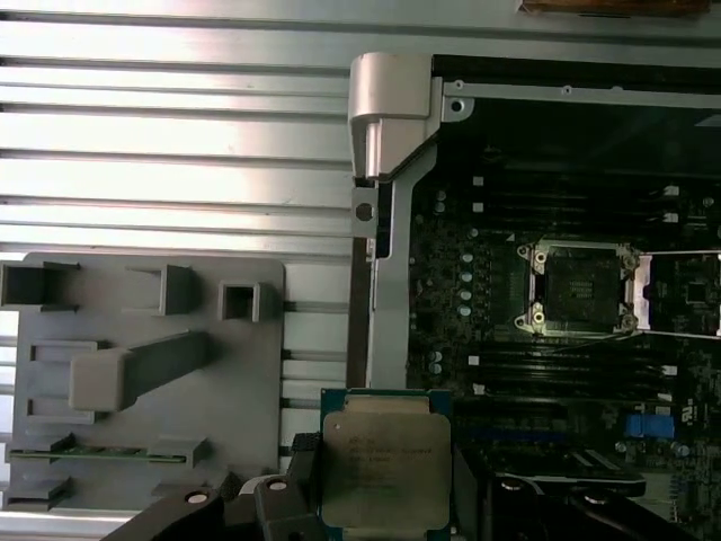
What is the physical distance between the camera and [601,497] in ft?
0.345

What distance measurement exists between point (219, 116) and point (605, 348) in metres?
0.366

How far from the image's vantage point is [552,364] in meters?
0.345

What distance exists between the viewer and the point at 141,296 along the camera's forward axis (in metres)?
0.366

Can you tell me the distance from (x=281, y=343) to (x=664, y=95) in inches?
11.62

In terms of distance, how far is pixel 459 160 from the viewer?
0.328 meters

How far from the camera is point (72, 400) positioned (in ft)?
0.735

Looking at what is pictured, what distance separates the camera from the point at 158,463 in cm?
35.9

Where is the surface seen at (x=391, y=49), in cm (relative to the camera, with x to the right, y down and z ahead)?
(2.8, -19.3, 37.9)

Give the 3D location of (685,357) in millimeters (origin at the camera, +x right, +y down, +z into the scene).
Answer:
(254, 64, 344)

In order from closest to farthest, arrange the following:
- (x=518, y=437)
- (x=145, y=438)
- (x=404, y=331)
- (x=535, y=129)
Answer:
(x=404, y=331)
(x=535, y=129)
(x=518, y=437)
(x=145, y=438)

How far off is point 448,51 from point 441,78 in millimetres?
204

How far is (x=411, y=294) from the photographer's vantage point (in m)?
0.348

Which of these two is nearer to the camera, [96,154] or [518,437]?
[518,437]

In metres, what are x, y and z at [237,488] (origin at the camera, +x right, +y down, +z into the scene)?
(-0.095, 0.168, 0.349)

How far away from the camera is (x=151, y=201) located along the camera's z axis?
37.6cm

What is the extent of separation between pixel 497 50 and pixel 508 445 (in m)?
0.320

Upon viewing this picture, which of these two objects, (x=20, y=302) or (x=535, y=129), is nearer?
(x=535, y=129)

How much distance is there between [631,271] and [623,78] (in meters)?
0.187

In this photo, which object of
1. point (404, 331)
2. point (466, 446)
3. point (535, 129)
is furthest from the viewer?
point (535, 129)

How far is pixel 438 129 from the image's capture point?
0.679 ft

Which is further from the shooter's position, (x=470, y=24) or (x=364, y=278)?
(x=470, y=24)

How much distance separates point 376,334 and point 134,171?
290 mm
